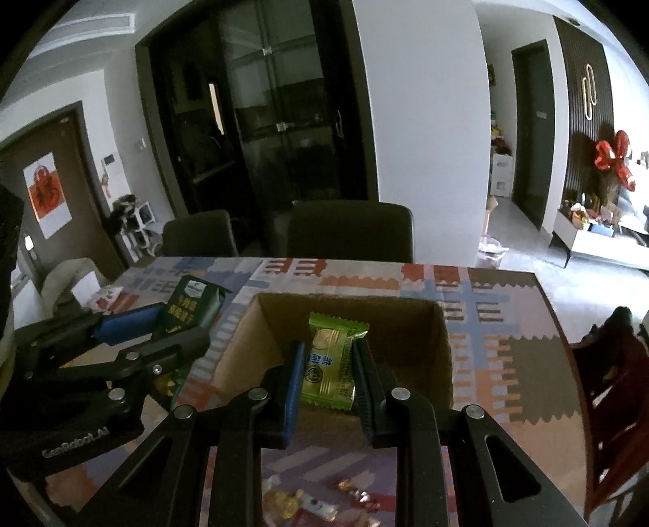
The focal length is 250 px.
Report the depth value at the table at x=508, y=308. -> Approximately 41.5 centimeters.
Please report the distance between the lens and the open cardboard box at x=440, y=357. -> The depth is 23.9 centimeters.
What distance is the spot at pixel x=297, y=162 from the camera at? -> The depth is 135.6 centimeters.
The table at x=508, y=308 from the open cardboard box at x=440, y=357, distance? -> It's about 30.6 centimeters.
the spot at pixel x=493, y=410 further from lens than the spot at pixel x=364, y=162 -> No
